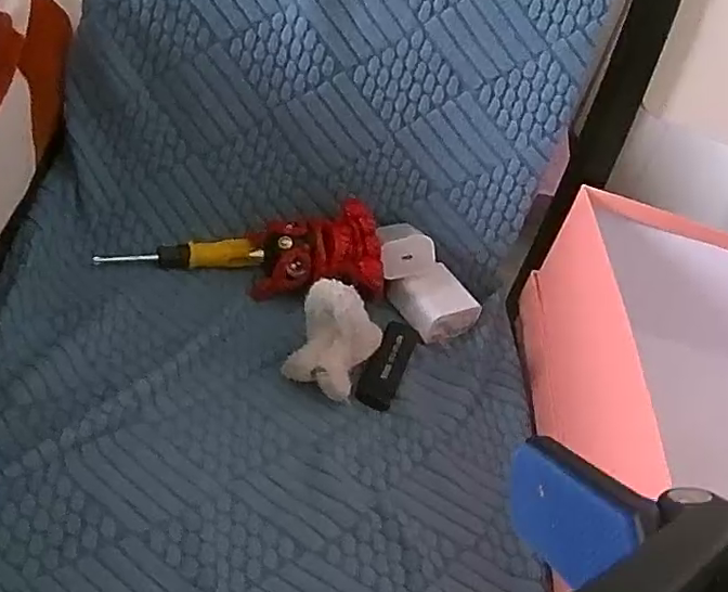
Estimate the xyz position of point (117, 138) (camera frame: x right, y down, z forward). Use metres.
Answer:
(-0.176, -0.114, 0.562)

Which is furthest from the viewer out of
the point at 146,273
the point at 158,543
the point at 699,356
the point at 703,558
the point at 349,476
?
the point at 699,356

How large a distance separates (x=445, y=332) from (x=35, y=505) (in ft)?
1.070

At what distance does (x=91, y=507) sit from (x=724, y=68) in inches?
21.67

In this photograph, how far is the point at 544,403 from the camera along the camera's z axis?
57.9 cm

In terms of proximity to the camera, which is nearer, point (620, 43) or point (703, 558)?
point (703, 558)

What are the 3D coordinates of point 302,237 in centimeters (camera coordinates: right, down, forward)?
(-4.3, -4.1, 57.9)

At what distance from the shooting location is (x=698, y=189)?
3.912 ft

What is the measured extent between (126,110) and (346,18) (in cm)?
16.9

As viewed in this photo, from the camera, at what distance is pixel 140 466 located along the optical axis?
1.469ft

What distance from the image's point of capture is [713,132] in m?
0.617

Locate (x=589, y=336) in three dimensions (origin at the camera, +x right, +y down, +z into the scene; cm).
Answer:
(15.2, 2.8, 53.5)

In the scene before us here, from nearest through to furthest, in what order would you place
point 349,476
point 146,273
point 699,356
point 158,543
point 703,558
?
1. point 703,558
2. point 158,543
3. point 349,476
4. point 146,273
5. point 699,356

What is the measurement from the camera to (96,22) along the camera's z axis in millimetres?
518

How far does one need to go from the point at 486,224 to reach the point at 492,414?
153mm

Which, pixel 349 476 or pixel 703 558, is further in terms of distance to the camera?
pixel 349 476

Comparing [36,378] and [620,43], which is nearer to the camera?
[36,378]

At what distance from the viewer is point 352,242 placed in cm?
58.8

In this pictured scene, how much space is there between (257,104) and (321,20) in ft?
0.254

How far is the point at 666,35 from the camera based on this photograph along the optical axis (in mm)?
568

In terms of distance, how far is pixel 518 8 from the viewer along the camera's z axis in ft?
1.774

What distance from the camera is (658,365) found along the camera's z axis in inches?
24.92

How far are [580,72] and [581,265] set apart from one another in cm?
13.9
